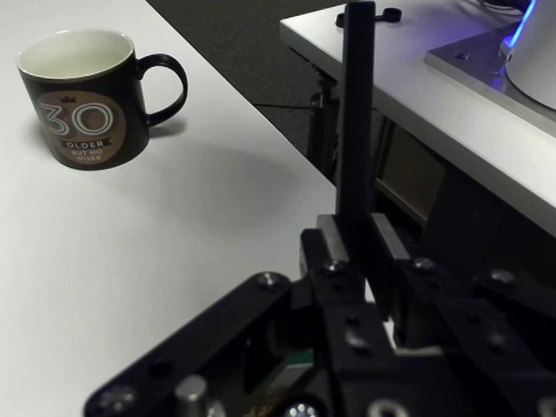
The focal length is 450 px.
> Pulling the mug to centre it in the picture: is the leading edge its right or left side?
right
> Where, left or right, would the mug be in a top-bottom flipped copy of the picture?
left
